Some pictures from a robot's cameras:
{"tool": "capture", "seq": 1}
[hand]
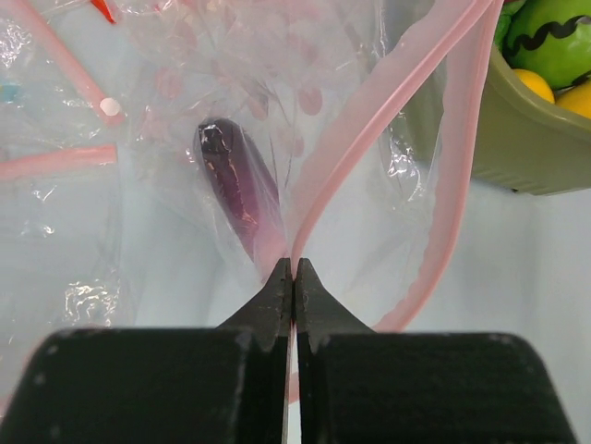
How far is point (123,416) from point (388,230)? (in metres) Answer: 0.363
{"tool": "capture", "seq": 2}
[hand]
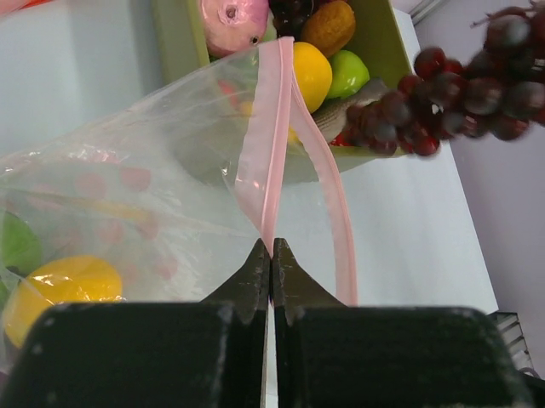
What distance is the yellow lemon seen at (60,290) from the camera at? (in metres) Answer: 0.254
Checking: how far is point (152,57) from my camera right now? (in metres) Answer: 0.402
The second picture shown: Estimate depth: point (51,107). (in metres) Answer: 0.329
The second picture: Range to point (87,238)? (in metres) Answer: 0.299
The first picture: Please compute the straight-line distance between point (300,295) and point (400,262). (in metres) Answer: 0.290
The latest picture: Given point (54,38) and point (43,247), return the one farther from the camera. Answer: point (54,38)
